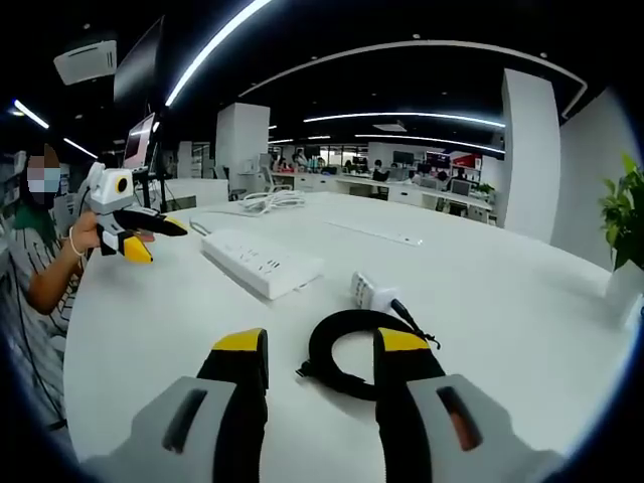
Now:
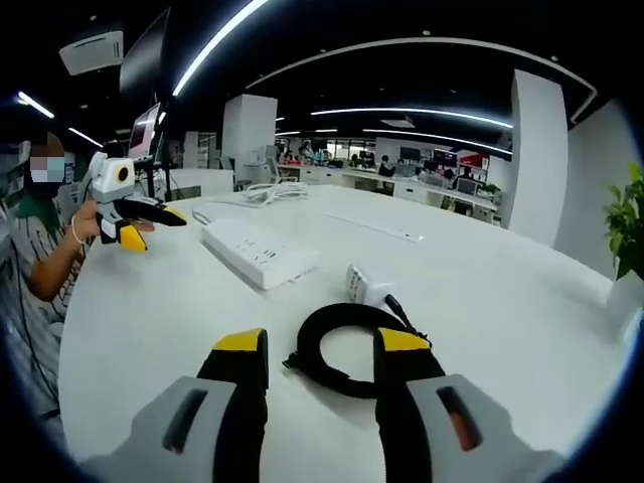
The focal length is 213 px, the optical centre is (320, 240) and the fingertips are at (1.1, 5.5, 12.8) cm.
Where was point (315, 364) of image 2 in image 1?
[329, 371]
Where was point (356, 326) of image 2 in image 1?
[364, 331]
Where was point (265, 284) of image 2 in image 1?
[270, 294]
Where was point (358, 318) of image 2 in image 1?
[366, 324]
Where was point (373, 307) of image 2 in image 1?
[381, 312]
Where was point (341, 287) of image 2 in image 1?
[346, 294]
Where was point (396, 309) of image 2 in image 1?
[403, 313]
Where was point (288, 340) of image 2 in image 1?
[297, 348]
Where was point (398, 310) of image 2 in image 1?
[405, 314]
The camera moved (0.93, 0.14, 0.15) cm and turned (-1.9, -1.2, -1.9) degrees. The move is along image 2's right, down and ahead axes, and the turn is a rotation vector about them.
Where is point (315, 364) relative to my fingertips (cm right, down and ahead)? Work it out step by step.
Same point in image 1: (329, 371)
Lens distortion: too large to triangulate
Estimated depth ≈ 12.7 cm
Right of the camera ≈ -0.4 cm
Down from the camera ≈ 8.4 cm
Offset = (right, down, depth) - fingertips = (-0.4, 8.4, 12.7) - (1.1, 5.5, 12.8) = (-1.5, 2.9, -0.1) cm
Would closing now pinch that exact spot? no
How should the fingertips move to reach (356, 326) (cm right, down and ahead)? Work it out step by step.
Same point in image 1: (364, 331)
Lens distortion: small
Corrected for the turn = (364, 331) rotated by (1.9, 1.2, 1.9) degrees = (365, 325)
Disparity in x = 365 - 356 = 9 px, too small to triangulate
Estimated depth ≈ 18.8 cm
Right of the camera ≈ 3.4 cm
Down from the camera ≈ 8.1 cm
Offset = (right, down, depth) - fingertips = (3.4, 8.1, 18.8) - (1.1, 5.5, 12.8) = (2.3, 2.6, 6.0) cm
Would closing now pinch that exact spot? no
